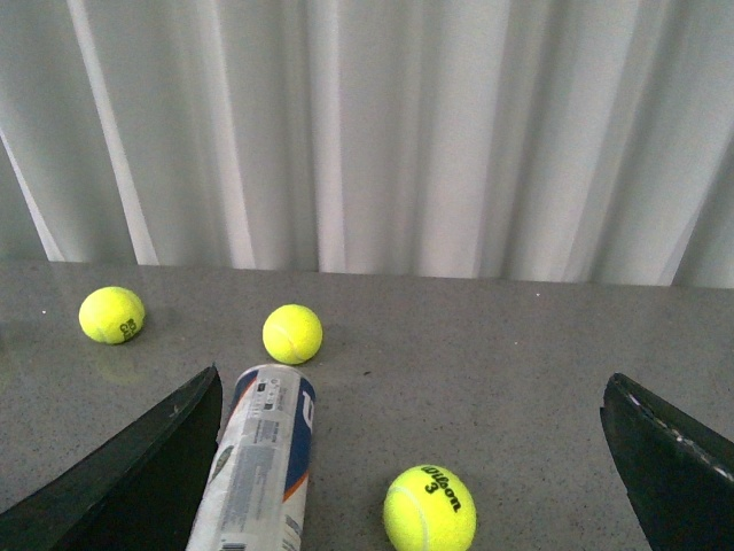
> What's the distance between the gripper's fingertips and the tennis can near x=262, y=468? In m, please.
0.247 metres
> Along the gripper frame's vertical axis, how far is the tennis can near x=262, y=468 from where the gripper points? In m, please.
0.196 metres down
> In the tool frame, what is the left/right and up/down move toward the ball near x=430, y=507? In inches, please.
1.4 inches to the right, 8.6 inches down
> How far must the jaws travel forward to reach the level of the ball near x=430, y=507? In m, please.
0.114 metres
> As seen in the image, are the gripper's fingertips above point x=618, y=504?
yes
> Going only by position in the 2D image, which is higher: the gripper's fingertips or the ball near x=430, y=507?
the gripper's fingertips
